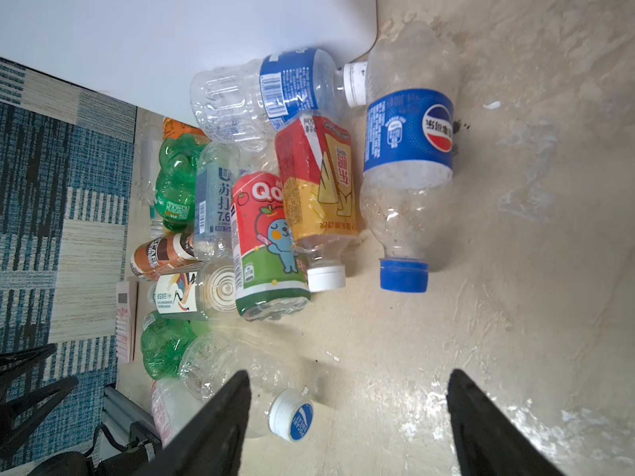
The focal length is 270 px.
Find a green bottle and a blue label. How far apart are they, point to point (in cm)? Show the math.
Green bottle: pixel (179, 151), depth: about 32.6 cm
Blue label: pixel (409, 124), depth: about 15.7 cm
Offset across the image: about 24.4 cm
Depth offset = 32.6 - 15.7 = 16.9 cm
Total distance = sqrt(offset across the image^2 + depth offset^2) = sqrt(24.4^2 + 16.9^2) = 29.7 cm
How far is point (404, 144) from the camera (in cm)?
15.7
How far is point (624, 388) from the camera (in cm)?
13.4
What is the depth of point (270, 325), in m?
0.297
